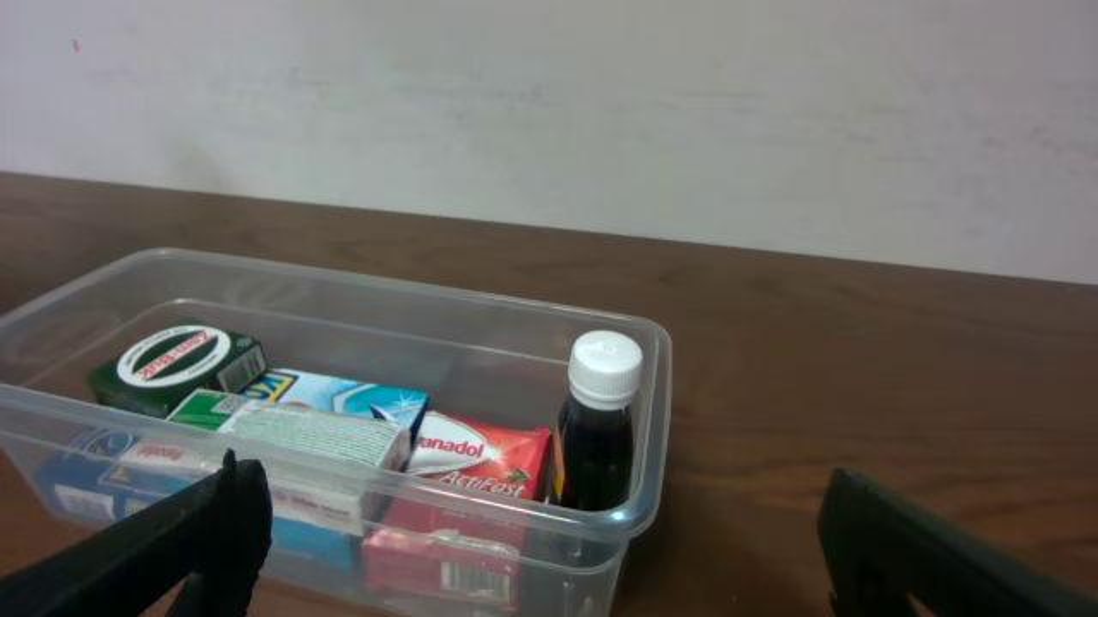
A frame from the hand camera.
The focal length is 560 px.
Tell me which of the container and the white cap is more distant from the lens. Tell me briefly. Looks like the container.
How wide is the white cap, for grasping purposes, in cm? Tell me briefly. I'd estimate 2.8 cm.
